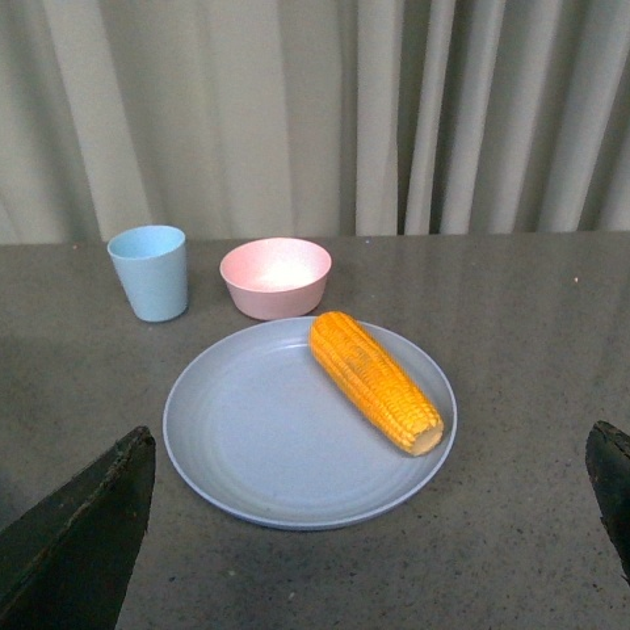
Which side would I find the corn on relative to my fingers, left or right?
Right.
After going 50 centimetres forward, am I still short of the corn? (yes/no)
No.
